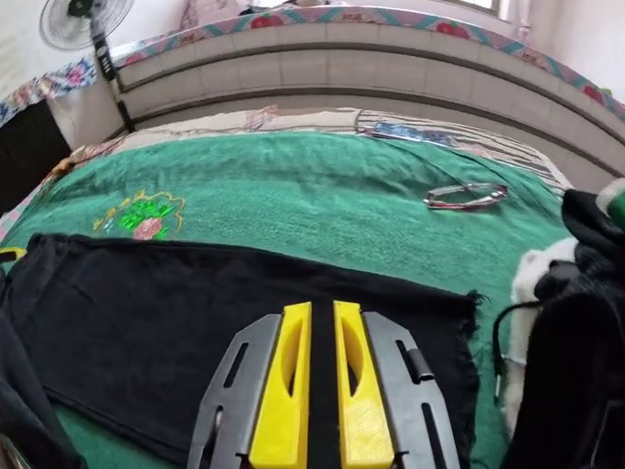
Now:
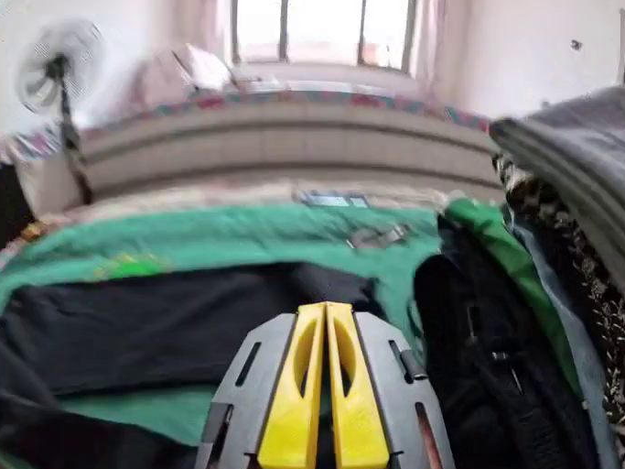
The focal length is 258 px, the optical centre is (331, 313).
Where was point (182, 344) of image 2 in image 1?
[176, 324]
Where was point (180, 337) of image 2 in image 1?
[175, 313]
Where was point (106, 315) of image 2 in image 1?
[107, 270]
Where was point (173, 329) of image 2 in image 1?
[169, 300]
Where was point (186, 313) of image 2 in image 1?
[187, 279]
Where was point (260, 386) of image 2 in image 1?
moved
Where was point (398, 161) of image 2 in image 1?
[487, 106]
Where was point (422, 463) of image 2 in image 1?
on the gripper
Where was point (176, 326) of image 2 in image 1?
[172, 297]
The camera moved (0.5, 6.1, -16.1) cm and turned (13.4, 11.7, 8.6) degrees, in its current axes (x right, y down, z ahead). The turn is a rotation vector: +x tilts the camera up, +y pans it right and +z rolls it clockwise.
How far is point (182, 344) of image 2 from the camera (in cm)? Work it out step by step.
Same point in image 1: (176, 324)
Lens distortion: too large to triangulate
Depth by eye ≈ 40.8 cm
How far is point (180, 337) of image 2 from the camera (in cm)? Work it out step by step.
Same point in image 1: (175, 313)
Lens distortion: too large to triangulate
Depth by eye ≈ 41.6 cm
